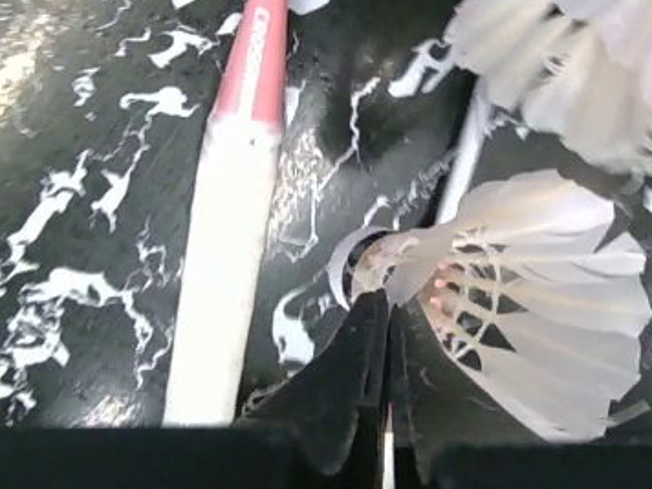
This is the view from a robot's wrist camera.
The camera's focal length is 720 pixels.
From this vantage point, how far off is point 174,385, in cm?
26.5 cm
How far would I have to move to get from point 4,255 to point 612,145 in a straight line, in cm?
21.0 cm
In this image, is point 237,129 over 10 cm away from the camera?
yes
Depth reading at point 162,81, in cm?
23.3 cm
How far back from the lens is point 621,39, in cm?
16.5 cm
